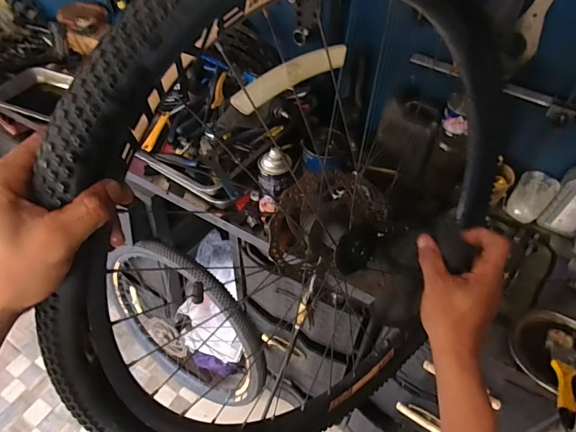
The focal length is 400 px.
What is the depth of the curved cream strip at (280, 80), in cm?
36.6
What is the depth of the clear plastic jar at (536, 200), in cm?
85.3
